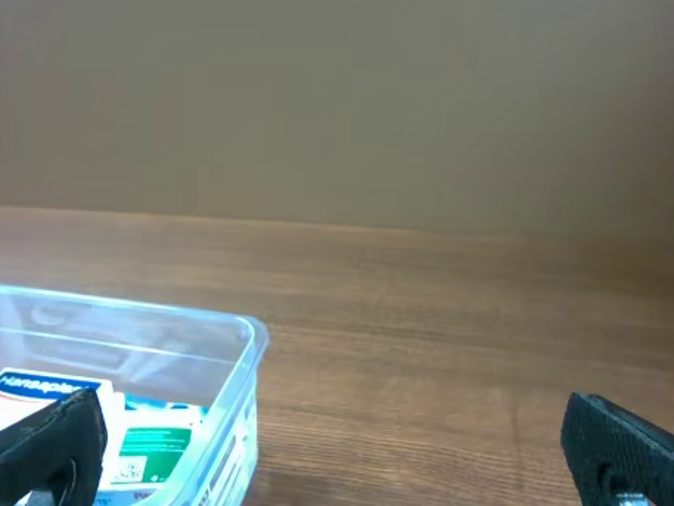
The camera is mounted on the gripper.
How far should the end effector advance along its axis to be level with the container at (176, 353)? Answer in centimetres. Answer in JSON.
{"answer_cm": 17}
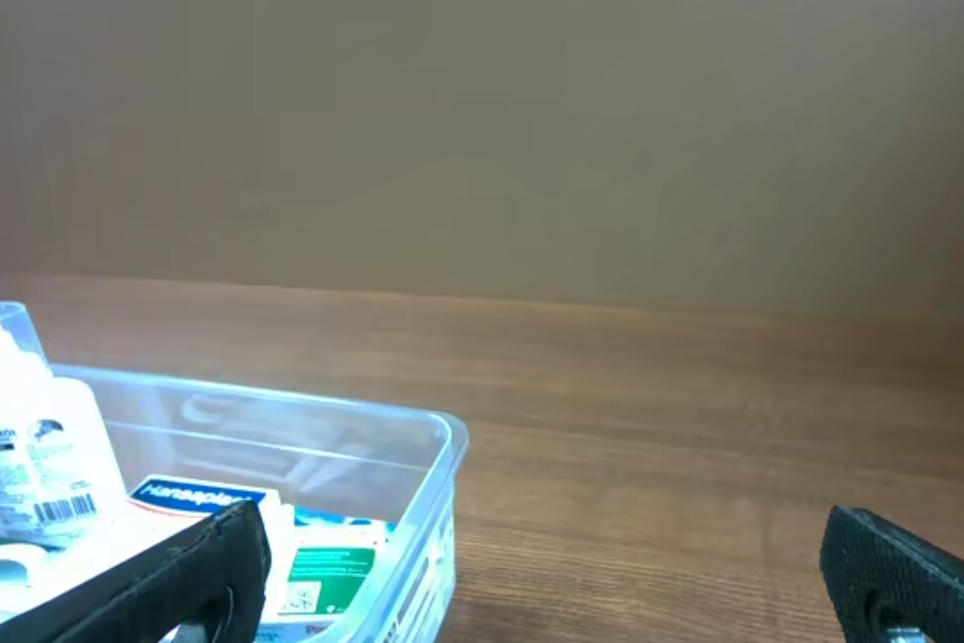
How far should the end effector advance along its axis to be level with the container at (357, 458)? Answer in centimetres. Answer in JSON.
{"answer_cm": 17}
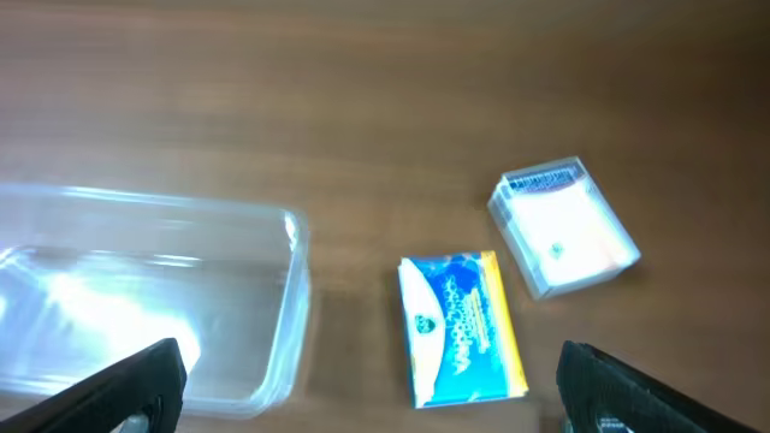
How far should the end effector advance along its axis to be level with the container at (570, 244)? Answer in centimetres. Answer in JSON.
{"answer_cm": 21}
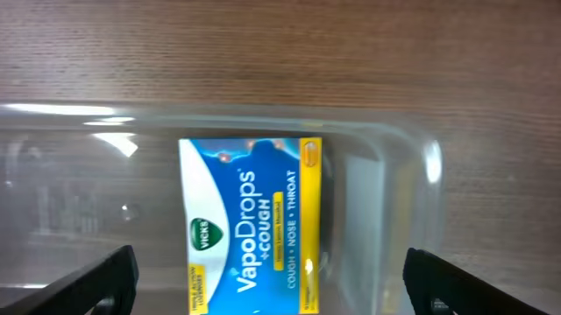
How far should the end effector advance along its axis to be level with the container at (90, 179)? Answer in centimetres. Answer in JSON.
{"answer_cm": 10}
